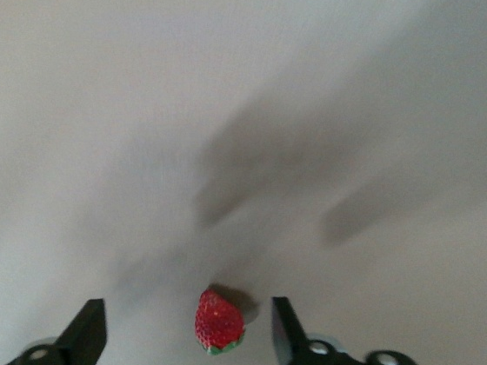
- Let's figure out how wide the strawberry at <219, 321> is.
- 3.0 cm
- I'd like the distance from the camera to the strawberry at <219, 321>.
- 20.1 cm
